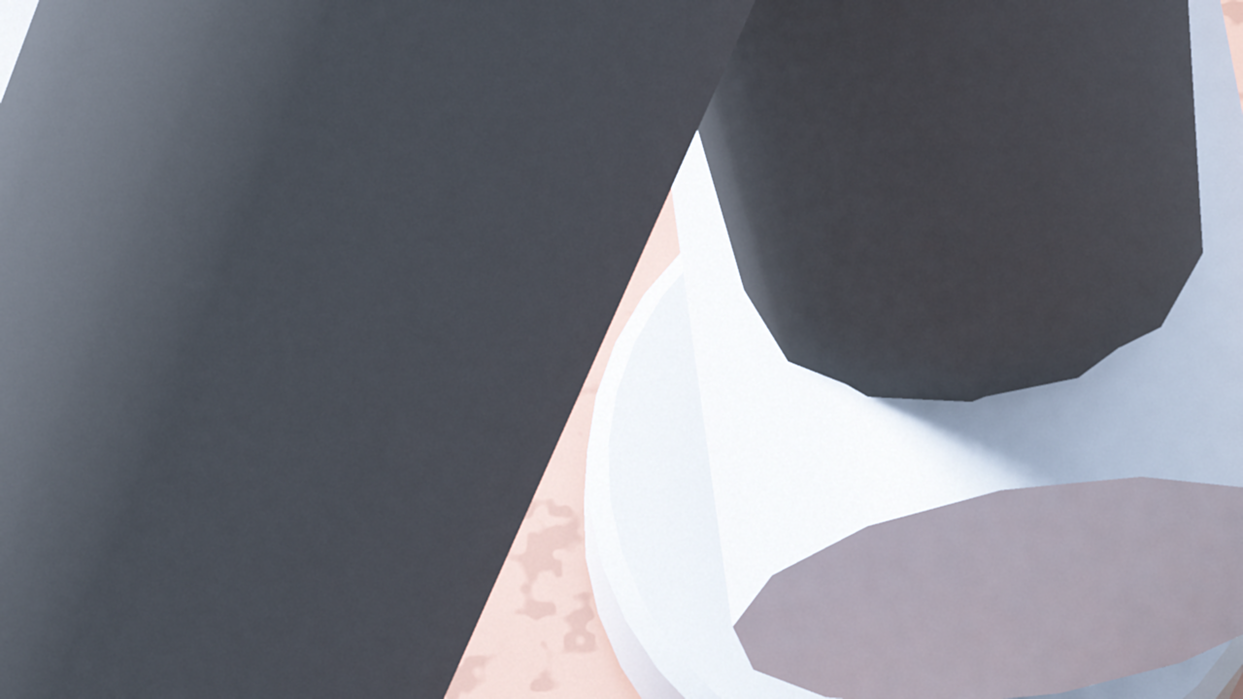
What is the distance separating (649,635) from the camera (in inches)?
35.69

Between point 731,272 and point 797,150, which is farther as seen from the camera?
point 731,272

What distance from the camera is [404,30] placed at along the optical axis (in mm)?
534

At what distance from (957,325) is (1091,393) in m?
0.04

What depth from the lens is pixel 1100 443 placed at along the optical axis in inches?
30.75

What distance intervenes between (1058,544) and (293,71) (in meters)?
0.30

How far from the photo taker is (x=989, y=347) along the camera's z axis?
76.5cm

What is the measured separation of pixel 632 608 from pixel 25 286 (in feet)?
1.17

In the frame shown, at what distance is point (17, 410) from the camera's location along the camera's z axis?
567mm

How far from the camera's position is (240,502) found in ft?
1.84

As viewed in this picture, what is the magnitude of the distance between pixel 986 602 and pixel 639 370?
4.99 inches

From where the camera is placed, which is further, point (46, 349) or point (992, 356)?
point (992, 356)

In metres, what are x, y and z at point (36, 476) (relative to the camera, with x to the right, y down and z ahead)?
(-0.073, 0.016, 0.566)

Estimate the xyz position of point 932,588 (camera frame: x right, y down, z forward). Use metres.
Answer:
(0.056, 0.043, 0.816)

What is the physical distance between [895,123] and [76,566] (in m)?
0.17

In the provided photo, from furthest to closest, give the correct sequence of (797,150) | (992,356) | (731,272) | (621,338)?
(621,338) → (731,272) → (992,356) → (797,150)

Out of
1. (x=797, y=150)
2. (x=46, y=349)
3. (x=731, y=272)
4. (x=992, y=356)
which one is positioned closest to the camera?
(x=46, y=349)

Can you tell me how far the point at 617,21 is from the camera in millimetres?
541

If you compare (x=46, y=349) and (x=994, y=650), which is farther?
(x=994, y=650)

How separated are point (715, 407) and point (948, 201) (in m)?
0.13

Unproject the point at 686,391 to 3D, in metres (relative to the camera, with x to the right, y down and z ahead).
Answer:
(0.013, 0.009, 0.926)

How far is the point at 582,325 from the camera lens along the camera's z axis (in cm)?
57.3

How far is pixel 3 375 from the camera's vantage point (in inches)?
22.40
